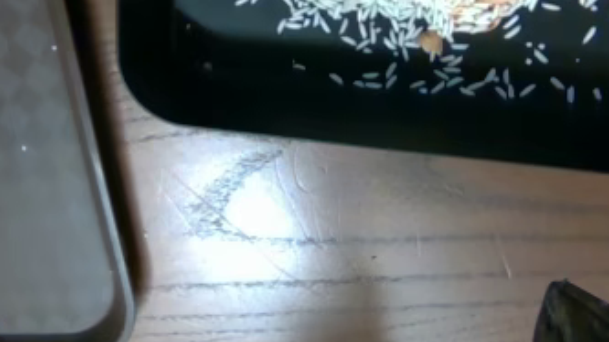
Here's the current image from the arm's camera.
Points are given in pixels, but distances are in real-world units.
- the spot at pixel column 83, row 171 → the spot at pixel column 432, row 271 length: 16.7 centimeters
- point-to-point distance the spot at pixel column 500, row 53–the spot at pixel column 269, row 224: 12.3 centimeters
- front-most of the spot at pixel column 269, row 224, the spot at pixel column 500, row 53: the spot at pixel column 500, row 53
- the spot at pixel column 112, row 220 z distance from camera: 27.2 centimeters
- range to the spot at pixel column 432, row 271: 28.5 centimeters
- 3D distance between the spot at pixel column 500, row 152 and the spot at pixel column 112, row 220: 17.0 centimeters
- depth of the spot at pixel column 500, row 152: 23.8 centimeters
